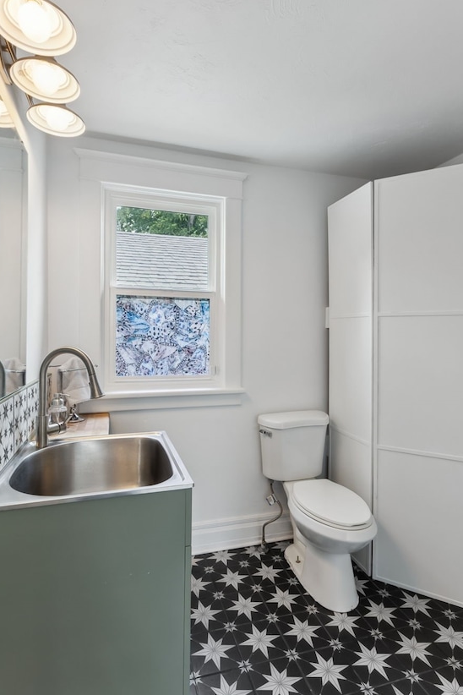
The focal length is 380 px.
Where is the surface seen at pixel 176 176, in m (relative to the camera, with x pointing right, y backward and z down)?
(-0.33, -2.25, -1.04)

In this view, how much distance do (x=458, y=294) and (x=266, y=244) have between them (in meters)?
1.16

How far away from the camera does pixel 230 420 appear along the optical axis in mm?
2436

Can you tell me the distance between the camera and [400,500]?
2.05 meters

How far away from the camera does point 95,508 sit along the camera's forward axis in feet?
3.56

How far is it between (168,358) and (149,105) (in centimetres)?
138

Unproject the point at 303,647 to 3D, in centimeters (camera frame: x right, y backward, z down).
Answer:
(31, -167, 127)

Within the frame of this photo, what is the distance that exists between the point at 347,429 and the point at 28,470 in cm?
173

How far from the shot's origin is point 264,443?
7.92 feet

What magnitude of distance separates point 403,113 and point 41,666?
8.44 ft

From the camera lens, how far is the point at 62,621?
1.05 meters

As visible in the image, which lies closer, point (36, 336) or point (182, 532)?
point (182, 532)

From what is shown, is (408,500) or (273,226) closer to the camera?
(408,500)

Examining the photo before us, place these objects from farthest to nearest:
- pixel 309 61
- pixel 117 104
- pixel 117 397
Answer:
1. pixel 117 397
2. pixel 117 104
3. pixel 309 61

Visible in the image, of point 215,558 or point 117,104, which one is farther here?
point 215,558

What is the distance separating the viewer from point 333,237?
2478 mm

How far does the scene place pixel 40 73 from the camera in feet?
3.49

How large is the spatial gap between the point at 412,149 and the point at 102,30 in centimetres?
181

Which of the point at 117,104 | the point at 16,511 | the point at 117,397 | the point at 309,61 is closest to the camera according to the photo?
the point at 16,511

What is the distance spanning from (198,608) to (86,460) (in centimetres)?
97

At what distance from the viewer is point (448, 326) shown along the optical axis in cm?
189

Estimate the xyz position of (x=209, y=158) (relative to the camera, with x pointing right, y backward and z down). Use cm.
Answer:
(-14, -233, -119)

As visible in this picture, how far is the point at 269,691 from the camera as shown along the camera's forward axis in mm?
1469
